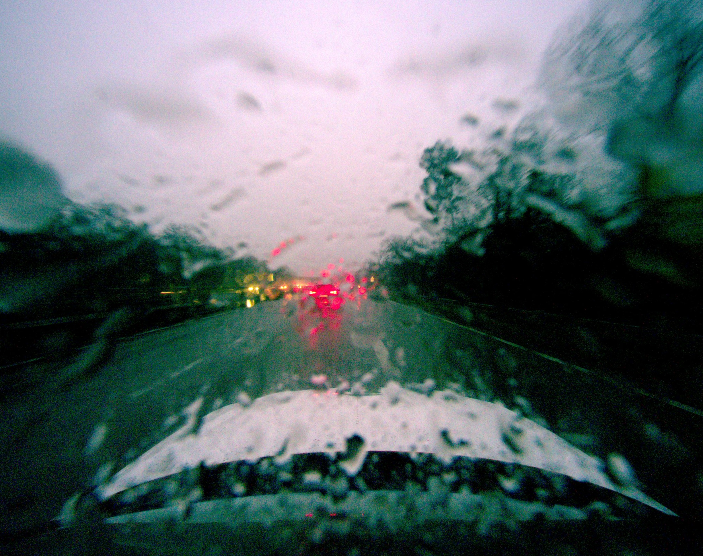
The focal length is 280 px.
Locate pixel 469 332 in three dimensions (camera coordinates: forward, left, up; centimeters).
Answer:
(907, -386, -176)

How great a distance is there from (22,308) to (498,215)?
2995 centimetres

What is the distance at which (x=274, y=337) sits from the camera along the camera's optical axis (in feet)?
27.1

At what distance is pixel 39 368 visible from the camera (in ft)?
17.1

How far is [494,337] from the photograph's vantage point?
7.80 meters

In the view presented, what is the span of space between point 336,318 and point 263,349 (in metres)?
9.50

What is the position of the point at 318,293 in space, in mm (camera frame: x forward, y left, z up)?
(15956, 1875, -871)

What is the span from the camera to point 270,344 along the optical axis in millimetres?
7178

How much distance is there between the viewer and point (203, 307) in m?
15.9

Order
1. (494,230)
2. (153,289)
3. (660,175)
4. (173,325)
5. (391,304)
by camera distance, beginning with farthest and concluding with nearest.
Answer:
(391,304)
(494,230)
(153,289)
(173,325)
(660,175)

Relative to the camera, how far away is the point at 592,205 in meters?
5.82

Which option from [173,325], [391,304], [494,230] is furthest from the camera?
[391,304]

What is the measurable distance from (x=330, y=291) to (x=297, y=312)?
2.21m

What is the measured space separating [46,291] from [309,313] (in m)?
10.1

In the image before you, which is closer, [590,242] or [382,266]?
[590,242]

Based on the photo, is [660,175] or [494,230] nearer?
[660,175]

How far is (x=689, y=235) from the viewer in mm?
5055

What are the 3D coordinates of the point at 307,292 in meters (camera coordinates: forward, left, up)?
(15.96, 2.54, -0.83)

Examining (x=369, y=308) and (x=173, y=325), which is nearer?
(x=173, y=325)

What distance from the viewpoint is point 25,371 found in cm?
513

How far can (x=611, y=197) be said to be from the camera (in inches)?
217

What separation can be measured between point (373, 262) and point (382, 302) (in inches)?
290

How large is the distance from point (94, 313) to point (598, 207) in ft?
47.7
